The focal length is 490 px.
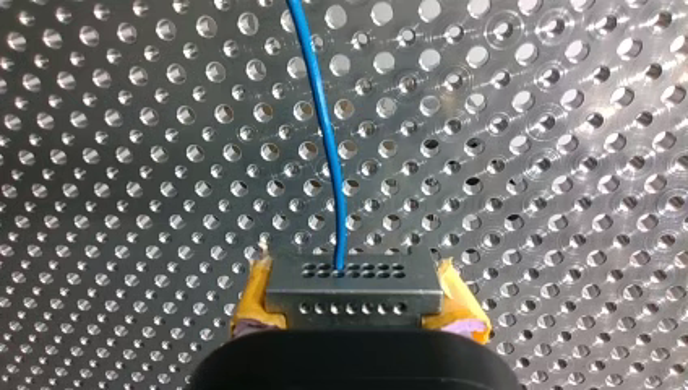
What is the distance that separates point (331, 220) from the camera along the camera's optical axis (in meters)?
0.258

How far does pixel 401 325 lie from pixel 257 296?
3.8 centimetres

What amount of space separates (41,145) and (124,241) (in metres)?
0.067

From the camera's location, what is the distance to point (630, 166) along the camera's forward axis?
221 millimetres

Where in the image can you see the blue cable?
[325,130]

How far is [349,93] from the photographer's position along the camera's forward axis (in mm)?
226

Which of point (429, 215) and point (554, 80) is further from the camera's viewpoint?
point (429, 215)

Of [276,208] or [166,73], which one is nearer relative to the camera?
[166,73]

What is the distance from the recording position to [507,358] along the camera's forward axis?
28.0 centimetres

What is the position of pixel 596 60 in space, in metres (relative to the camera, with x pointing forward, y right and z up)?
(0.204, 0.104, 0.061)

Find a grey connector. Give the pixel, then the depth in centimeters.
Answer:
(354, 280), 12.6 centimeters

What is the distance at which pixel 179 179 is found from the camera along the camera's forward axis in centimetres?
26.2

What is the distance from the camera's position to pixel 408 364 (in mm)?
83

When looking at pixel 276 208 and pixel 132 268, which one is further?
pixel 132 268

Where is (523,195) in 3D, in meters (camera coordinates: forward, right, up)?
(0.235, 0.085, 0.006)

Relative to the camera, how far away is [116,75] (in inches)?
9.48

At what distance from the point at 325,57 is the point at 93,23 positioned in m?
0.112

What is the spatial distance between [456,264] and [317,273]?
0.476 ft

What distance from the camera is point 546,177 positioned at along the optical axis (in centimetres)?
23.0
